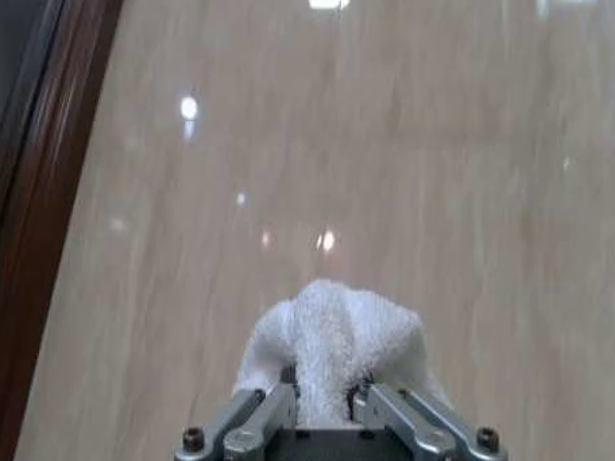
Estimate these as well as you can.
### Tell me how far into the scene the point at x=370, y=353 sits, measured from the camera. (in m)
Approx. 0.181 meters

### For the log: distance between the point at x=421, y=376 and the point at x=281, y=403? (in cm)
Approx. 7.0 centimeters

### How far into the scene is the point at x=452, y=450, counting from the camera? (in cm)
Approx. 12.2 centimeters

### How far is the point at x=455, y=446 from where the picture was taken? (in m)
Approx. 0.123 meters

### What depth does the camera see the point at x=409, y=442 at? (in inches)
Approx. 5.2 inches

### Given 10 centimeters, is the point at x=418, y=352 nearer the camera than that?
No

